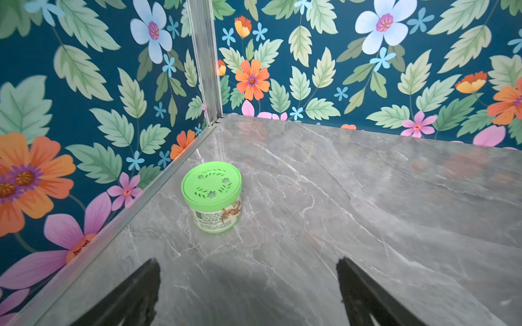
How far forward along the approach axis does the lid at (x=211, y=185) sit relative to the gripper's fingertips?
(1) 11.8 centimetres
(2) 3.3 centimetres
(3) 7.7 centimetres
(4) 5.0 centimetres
1
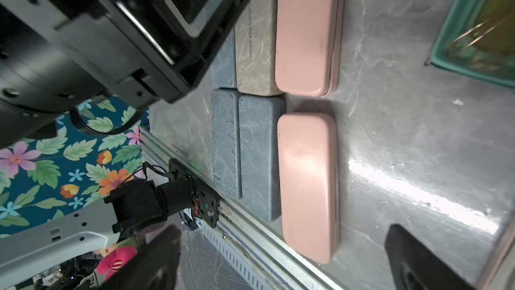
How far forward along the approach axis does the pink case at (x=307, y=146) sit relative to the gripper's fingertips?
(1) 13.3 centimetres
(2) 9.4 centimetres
1
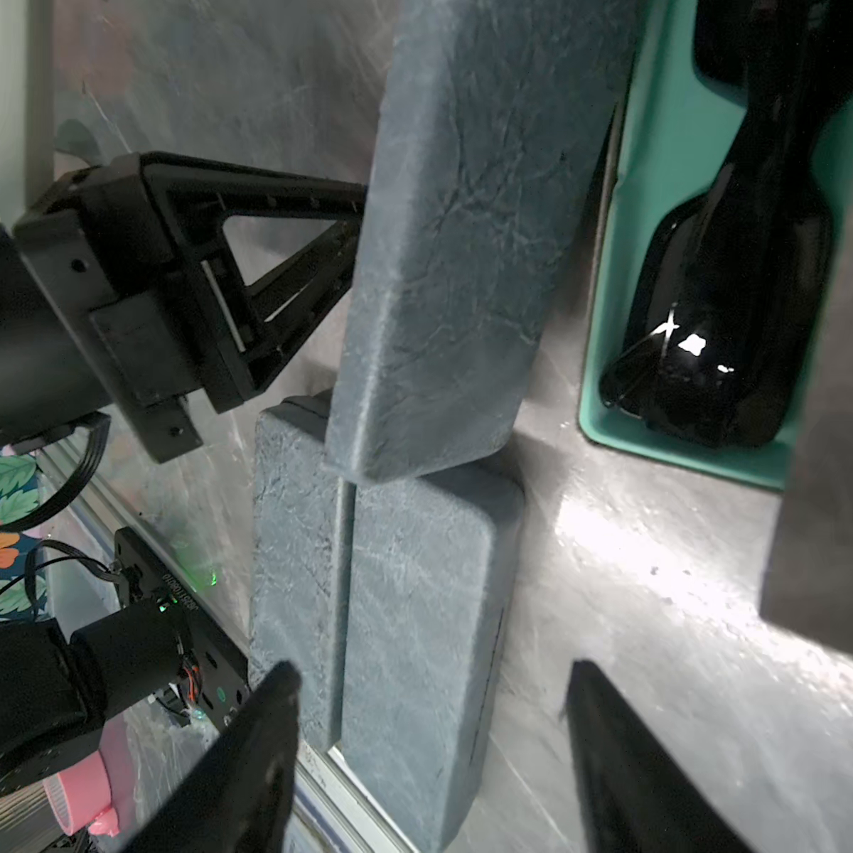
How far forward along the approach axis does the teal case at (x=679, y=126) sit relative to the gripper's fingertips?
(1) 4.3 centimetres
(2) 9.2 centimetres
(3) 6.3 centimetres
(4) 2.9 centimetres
2
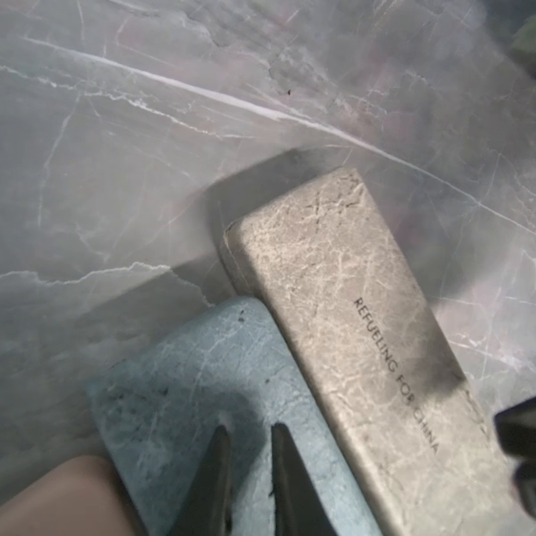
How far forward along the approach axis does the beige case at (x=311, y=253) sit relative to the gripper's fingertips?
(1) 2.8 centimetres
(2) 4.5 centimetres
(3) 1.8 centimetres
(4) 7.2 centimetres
2
